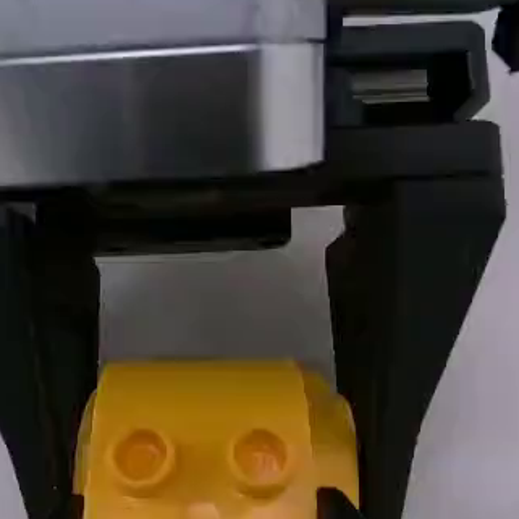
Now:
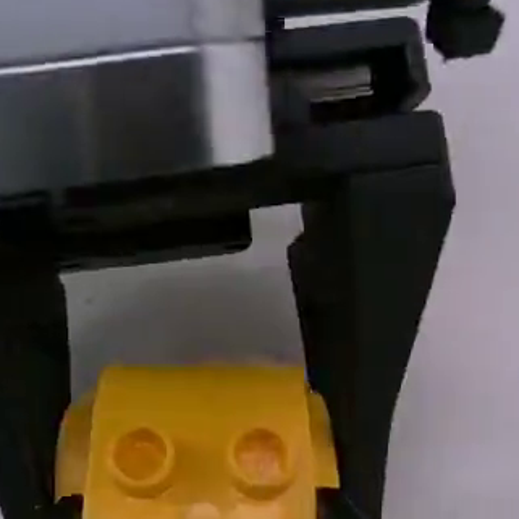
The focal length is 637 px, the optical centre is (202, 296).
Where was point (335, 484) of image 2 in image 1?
on the gripper
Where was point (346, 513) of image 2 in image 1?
on the gripper
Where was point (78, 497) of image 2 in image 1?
on the gripper
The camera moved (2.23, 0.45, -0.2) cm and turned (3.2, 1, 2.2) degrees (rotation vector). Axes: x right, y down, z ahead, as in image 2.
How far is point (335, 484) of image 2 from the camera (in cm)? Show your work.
Match in image 1: it moves with the camera, so can't triangulate
Estimated depth ~ 9.8 cm
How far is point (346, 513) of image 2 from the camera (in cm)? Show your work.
Match in image 1: it moves with the camera, so can't triangulate
Estimated depth ~ 8.3 cm
